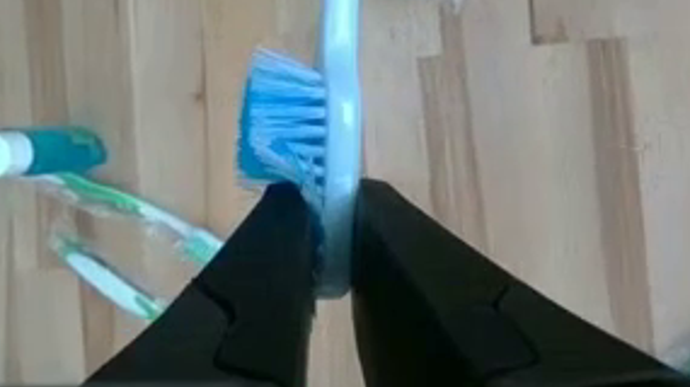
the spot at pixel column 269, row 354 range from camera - 6.5 centimeters.
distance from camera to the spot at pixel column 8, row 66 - 46.3 centimeters.
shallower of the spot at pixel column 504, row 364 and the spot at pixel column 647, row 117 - The spot at pixel column 504, row 364.
